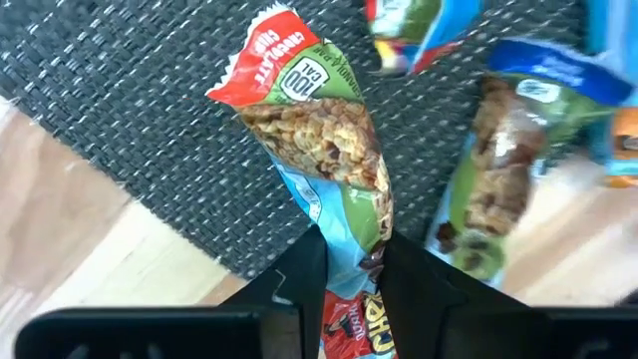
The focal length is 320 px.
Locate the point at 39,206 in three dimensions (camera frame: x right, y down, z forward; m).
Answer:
(-0.094, 0.008, 0.106)

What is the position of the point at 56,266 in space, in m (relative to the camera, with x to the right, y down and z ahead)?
(-0.096, 0.030, 0.116)

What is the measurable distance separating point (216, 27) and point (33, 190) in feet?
0.261

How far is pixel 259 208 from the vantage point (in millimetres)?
120

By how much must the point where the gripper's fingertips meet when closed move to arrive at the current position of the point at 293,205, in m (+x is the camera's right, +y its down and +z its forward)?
(-0.021, -0.010, 0.013)

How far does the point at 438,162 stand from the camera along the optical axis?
0.413 feet

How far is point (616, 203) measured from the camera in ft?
0.507

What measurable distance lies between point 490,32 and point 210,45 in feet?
0.301

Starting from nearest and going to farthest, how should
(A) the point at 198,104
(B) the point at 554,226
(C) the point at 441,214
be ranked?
(A) the point at 198,104
(C) the point at 441,214
(B) the point at 554,226

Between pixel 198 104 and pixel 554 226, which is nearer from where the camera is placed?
pixel 198 104

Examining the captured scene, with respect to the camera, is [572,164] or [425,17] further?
[572,164]

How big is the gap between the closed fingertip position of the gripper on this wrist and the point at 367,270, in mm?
19

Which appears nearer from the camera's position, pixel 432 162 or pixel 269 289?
pixel 269 289

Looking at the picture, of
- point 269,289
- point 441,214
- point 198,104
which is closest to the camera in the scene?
point 269,289

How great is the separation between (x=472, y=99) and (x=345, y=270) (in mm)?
78

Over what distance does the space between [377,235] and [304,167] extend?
28 mm

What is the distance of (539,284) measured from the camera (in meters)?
0.170

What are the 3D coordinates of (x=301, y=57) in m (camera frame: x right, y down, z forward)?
(-0.004, -0.028, 0.071)

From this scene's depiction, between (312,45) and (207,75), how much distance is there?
42 millimetres

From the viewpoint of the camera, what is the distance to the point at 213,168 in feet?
0.364

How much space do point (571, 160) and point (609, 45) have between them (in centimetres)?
4.9

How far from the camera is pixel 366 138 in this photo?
7.6cm

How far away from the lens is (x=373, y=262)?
91 mm

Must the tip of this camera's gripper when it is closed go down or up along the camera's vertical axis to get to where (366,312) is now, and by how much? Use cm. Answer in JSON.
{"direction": "down", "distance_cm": 2.2}

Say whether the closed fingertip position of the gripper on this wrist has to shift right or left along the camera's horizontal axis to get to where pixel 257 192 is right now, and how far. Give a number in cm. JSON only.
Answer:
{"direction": "left", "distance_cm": 3.3}

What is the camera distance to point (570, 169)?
140 millimetres

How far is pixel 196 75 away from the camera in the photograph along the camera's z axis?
98 millimetres
